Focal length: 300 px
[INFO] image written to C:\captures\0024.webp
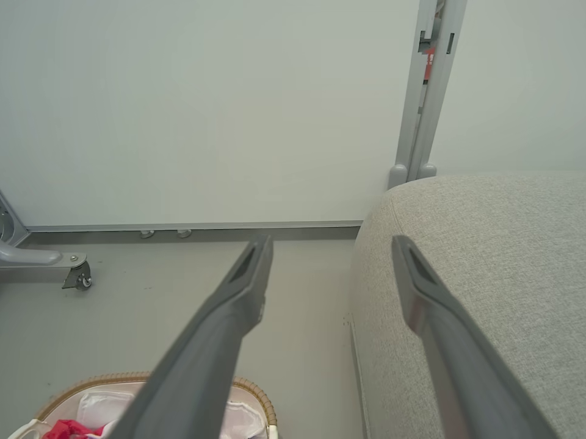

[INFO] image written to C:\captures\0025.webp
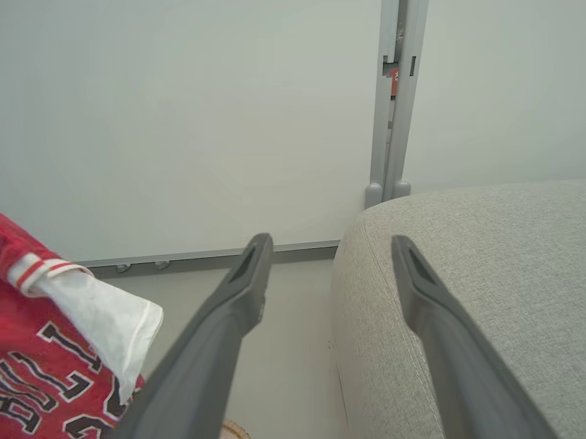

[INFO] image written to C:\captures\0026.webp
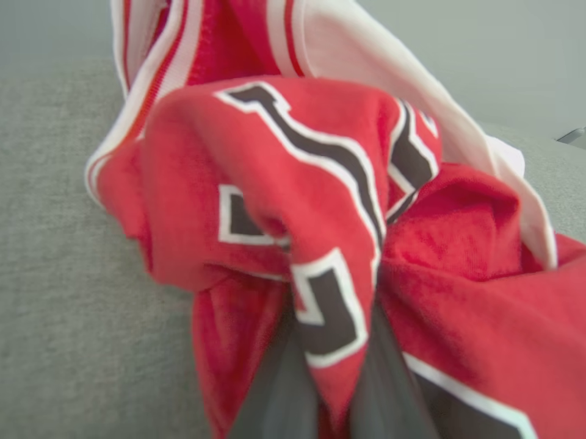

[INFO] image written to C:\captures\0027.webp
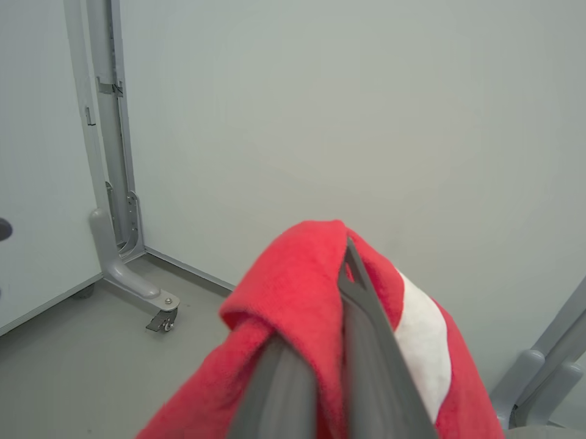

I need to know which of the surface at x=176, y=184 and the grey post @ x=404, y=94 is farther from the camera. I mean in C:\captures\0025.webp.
surface at x=176, y=184
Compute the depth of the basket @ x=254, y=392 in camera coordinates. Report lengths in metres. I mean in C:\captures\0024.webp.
0.36
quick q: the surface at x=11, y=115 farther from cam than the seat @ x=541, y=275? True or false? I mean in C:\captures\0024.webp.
True
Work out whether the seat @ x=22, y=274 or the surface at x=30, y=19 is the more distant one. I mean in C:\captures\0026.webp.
surface at x=30, y=19
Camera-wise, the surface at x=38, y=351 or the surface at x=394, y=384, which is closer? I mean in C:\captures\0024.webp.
surface at x=394, y=384
